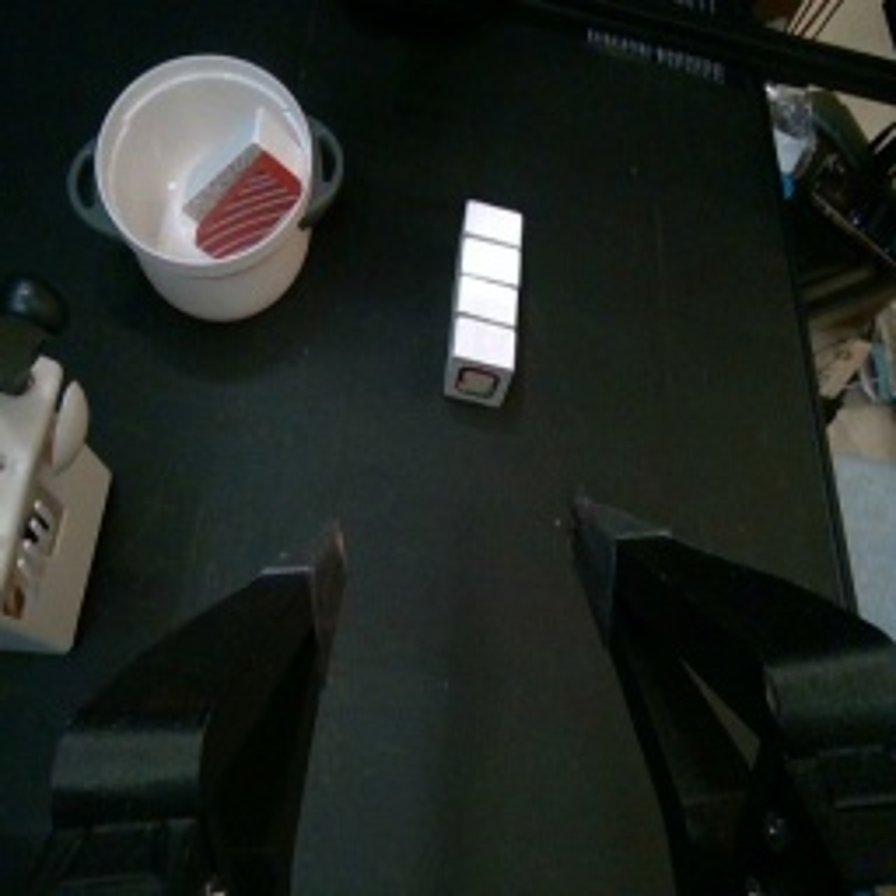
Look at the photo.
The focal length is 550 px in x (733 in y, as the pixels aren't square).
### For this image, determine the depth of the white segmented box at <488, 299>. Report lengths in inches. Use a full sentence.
The camera sees the white segmented box at <488, 299> at a depth of 12.8 in.

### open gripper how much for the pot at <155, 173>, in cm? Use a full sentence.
To grasp the pot at <155, 173>, the gripper must open about 11.1 cm.

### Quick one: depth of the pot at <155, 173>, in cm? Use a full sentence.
Along the camera's viewing axis, the pot at <155, 173> is 32.4 cm out.

